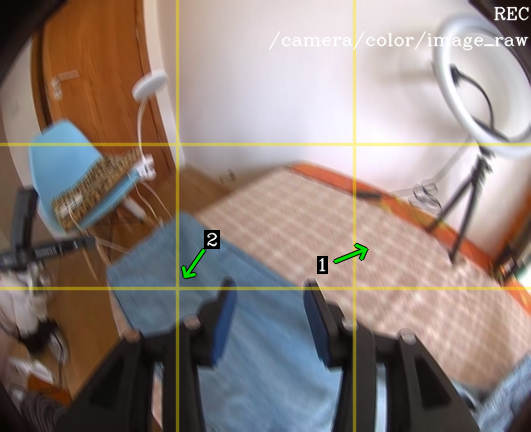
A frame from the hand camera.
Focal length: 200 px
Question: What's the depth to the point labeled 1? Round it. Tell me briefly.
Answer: About 0.33 m.

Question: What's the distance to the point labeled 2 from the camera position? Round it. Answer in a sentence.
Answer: It's about 0.32 m away.

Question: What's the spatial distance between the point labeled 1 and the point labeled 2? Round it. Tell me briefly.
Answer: Just about 0.31 m.

